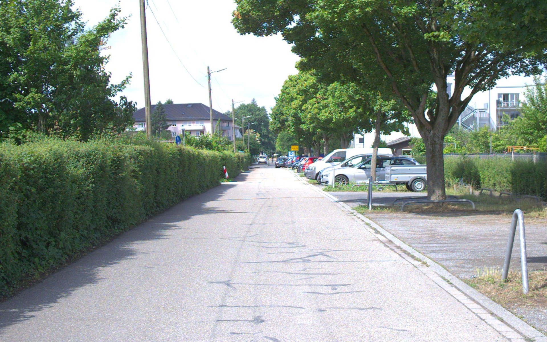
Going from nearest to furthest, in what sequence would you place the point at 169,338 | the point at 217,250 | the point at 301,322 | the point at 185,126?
the point at 169,338 → the point at 301,322 → the point at 217,250 → the point at 185,126

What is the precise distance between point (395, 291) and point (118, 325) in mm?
3527

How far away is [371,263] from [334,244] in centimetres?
283

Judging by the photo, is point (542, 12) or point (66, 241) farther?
point (66, 241)

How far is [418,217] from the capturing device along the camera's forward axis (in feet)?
75.3

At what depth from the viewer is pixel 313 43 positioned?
29.9 metres

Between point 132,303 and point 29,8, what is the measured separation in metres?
15.1

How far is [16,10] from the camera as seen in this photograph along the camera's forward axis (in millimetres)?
21513

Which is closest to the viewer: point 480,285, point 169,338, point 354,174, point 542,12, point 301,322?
point 169,338

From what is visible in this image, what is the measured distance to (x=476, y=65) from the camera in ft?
80.0

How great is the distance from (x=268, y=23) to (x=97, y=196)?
13.1 metres

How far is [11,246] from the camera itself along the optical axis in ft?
34.8

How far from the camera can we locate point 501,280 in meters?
11.3

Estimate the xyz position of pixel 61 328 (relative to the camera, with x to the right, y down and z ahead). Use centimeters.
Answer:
(-183, 139, 850)

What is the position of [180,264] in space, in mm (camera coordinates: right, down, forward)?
(-1233, 1313, 13241)

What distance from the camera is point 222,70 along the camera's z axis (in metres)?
65.9

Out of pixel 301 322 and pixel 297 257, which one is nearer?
pixel 301 322

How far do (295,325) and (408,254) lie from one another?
20.9ft

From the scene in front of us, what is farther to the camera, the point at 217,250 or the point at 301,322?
the point at 217,250

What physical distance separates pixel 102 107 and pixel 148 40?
276 inches

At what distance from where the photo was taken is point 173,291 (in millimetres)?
10772

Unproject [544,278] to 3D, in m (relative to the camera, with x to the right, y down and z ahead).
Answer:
(3.18, 1.28, 11.35)

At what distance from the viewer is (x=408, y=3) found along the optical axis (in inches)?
824
